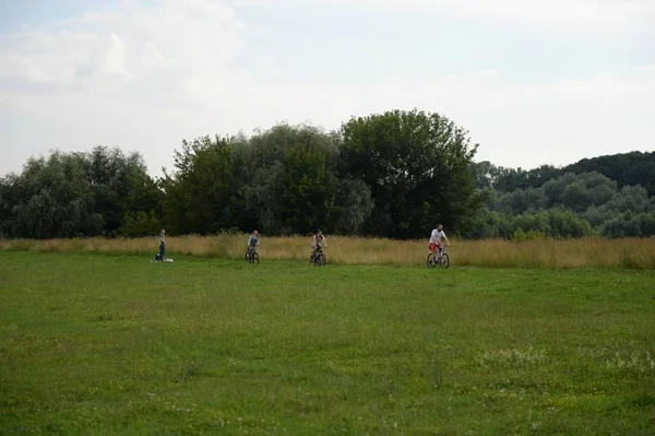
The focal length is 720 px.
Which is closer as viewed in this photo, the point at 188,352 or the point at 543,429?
the point at 543,429

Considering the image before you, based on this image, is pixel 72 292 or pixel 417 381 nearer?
pixel 417 381

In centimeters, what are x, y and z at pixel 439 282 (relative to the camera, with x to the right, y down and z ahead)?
(396, 228, 2558)

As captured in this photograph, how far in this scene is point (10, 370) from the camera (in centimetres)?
1168

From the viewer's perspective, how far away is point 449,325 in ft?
51.6

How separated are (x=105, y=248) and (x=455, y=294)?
38.3m

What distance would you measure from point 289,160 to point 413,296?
46.9 m

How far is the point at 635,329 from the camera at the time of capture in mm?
14586

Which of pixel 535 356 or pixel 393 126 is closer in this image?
pixel 535 356

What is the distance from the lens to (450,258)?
36.0 meters

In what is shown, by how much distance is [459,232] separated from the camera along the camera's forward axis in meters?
77.2

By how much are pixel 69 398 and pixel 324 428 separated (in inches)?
151

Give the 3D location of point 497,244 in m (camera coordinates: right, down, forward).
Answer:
(8.42, 1.30, 35.81)

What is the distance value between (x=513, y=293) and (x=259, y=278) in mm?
11116

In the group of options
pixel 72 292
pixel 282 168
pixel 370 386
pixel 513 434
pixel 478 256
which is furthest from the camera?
pixel 282 168

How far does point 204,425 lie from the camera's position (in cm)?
843

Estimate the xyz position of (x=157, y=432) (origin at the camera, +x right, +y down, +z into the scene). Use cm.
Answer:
(-193, 243, 821)

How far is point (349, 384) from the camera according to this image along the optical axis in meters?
10.5

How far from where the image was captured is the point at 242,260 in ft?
143

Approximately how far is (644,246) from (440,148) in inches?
1812

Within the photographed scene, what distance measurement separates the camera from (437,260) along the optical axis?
33875 millimetres

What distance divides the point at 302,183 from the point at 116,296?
4400cm

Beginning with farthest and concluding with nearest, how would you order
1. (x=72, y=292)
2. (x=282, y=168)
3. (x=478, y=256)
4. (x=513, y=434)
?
(x=282, y=168), (x=478, y=256), (x=72, y=292), (x=513, y=434)
